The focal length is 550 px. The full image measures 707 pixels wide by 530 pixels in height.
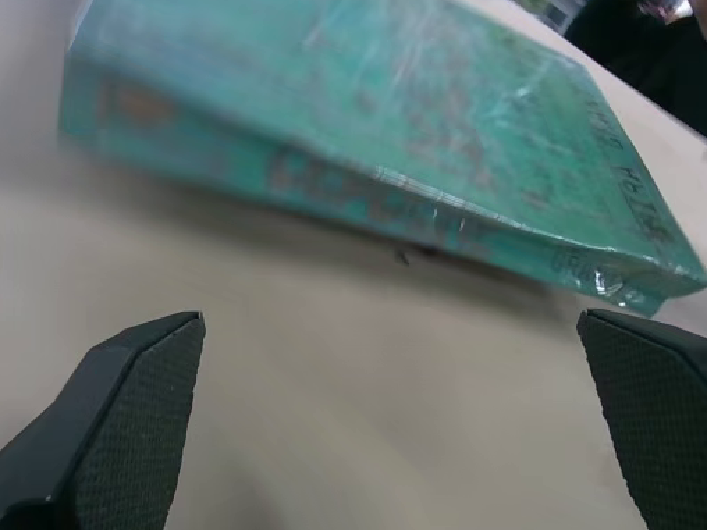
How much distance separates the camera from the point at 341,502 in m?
0.121

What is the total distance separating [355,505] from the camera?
122 mm

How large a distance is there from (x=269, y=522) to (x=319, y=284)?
0.080m

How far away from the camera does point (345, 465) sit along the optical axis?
128mm

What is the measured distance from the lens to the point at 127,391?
6.8cm

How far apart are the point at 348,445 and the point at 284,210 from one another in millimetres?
88

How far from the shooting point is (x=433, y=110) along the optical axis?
0.204 m

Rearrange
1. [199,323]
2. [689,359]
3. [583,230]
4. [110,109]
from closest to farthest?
1. [689,359]
2. [199,323]
3. [110,109]
4. [583,230]

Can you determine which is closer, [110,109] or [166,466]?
[166,466]

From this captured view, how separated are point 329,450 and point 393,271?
0.083 m

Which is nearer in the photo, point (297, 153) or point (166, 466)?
point (166, 466)

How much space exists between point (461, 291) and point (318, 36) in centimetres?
10.7

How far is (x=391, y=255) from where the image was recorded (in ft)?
0.671

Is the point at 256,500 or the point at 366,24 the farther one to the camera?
the point at 366,24

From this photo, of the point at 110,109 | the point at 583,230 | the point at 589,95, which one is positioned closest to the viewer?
the point at 110,109

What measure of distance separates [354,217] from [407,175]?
2.0cm

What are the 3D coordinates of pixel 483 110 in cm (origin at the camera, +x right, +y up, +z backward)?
(5.3, 6.3, -22.7)

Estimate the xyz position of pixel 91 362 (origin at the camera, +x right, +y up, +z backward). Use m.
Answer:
(-0.035, -0.013, -0.072)

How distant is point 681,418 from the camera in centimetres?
7.3

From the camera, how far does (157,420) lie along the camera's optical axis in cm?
7.7

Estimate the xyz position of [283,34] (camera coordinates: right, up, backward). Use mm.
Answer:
(-23, 76, -182)

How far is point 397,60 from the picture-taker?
21.5 cm

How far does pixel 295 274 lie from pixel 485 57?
0.161 metres
